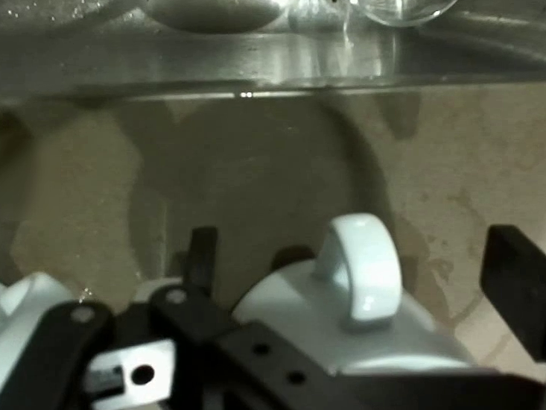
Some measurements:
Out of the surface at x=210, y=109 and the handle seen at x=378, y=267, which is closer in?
handle seen at x=378, y=267
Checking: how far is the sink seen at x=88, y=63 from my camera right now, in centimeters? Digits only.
32.3
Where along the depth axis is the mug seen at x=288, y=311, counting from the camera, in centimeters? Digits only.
16.8
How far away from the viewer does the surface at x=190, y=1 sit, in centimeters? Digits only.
33.8
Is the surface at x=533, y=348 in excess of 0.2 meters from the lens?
no
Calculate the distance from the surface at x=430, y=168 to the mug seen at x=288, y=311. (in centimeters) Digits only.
7.7
